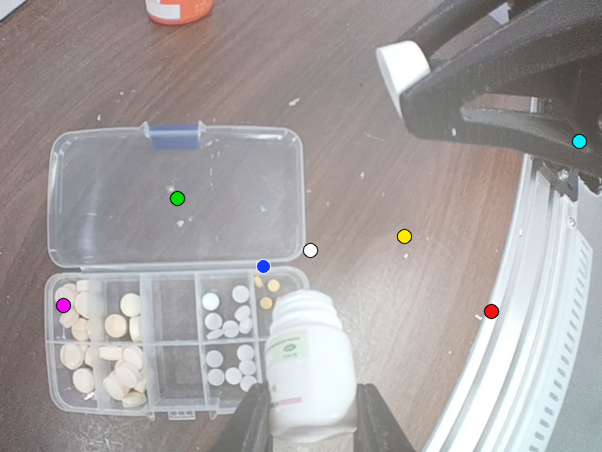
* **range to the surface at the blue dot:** 15.3 cm
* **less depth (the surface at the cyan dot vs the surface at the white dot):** the surface at the cyan dot
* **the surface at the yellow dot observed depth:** 18.4 cm
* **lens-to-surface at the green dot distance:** 15.6 cm
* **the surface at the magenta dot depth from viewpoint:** 11.8 cm
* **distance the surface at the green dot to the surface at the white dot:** 7.6 cm
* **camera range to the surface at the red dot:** 18.7 cm
